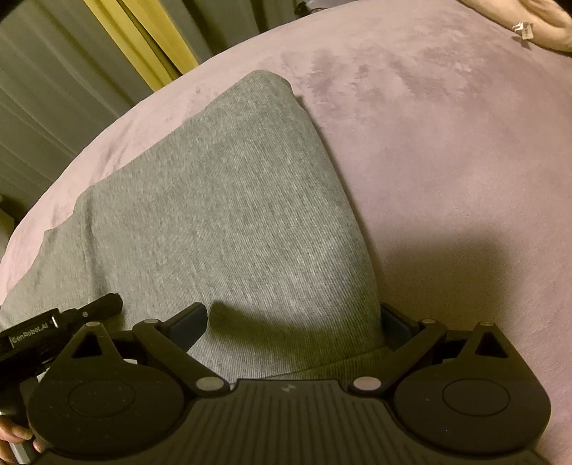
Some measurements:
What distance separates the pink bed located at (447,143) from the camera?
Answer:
16.7 centimetres
